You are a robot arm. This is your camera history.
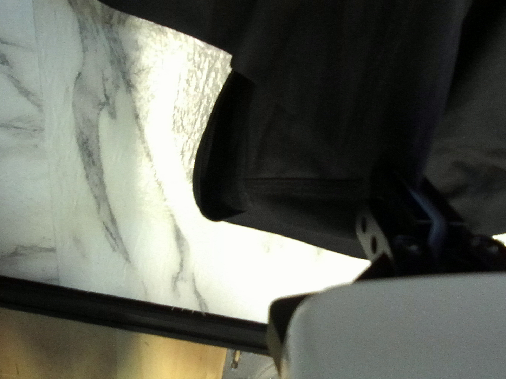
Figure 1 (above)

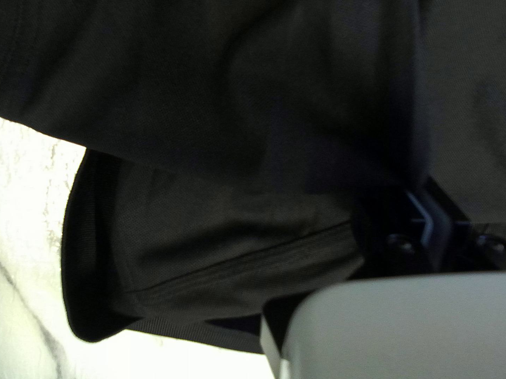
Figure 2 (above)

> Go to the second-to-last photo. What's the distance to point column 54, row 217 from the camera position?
287 millimeters, roughly.
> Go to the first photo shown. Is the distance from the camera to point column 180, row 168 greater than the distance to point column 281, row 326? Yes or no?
Yes.
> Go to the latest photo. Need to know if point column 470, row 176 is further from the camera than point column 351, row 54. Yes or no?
Yes.
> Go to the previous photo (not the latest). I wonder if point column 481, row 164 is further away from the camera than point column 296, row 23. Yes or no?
Yes.
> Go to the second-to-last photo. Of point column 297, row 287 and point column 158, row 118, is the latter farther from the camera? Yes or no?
No.
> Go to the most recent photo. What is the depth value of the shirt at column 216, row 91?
It's roughly 154 millimeters from the lens.
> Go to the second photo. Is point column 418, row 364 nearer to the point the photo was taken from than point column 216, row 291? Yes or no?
Yes.
